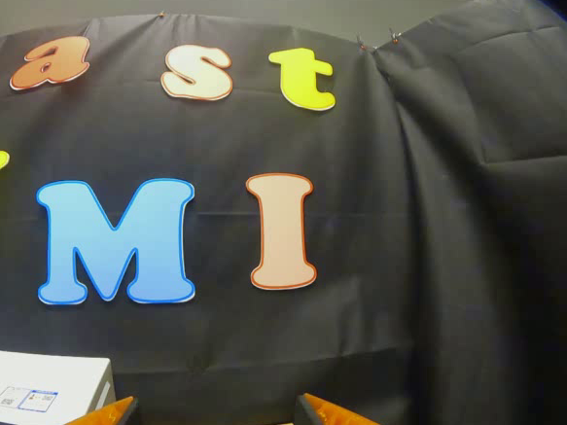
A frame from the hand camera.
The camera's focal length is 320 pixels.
**Question:** Given 30 cm, is the surface at (290, 105) nearer the camera than that?
**Answer:** No.

**Question:** Give me the depth of the surface at (136, 159). I need it in centimeters. Number only.
**Answer:** 60.4

**Question:** Estimate how far from the lens the surface at (368, 284) is. I need it in centimeters. Number only.
**Answer:** 72.2

**Question:** Is the surface at (187, 318) more than 100 cm from where the picture was taken?
**Answer:** No.

**Question:** I want to know how far the surface at (118, 130) is from the camera. I need it in centimeters. Number only.
**Answer:** 60.1

**Question:** How far is the surface at (44, 310) from the surface at (118, 130)? I need it in centimeters. Number only.
**Answer:** 47.1

**Question:** What's the camera's distance to the surface at (110, 295)? I need it in centimeters. Number only.
**Answer:** 52.0

**Question:** Looking at this photo, what's the depth of the surface at (44, 310)? I need it in centimeters. Number only.
**Answer:** 45.6

